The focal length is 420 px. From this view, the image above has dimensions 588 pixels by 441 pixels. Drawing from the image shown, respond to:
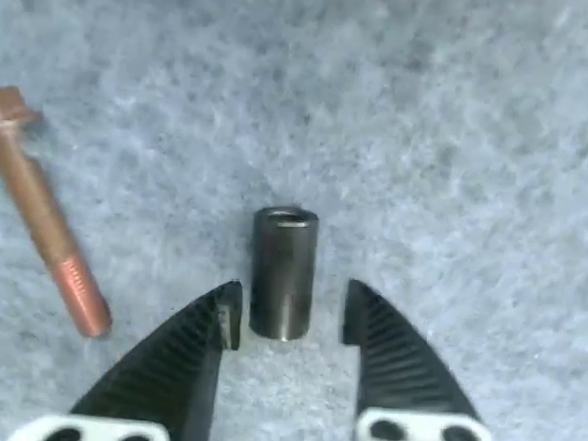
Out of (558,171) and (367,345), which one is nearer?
(367,345)

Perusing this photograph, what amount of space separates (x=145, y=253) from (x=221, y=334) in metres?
0.033

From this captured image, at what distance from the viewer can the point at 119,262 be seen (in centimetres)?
12.1

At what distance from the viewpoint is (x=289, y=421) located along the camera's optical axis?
145mm

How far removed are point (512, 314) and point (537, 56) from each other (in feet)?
0.249

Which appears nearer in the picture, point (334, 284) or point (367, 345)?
point (367, 345)

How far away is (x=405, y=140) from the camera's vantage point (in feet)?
0.370

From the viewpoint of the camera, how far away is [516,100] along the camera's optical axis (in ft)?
0.362

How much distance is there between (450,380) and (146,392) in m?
0.061

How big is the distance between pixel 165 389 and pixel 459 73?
10.0cm

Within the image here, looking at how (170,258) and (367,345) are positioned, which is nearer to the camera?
(367,345)

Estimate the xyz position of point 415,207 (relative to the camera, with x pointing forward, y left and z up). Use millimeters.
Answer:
(120, -34, 4)

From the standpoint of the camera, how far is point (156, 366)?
9.0 cm

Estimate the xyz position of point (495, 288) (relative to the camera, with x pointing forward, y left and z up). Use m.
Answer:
(0.131, -0.061, -0.021)

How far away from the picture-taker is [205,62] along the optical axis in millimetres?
103

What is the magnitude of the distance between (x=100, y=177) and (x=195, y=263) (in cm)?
3.5

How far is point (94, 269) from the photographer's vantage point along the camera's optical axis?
0.121 metres

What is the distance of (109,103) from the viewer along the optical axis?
10.5cm

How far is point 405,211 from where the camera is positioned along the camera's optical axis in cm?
12.0

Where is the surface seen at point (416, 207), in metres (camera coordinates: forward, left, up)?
(0.120, -0.034, 0.004)

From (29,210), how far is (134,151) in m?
0.030
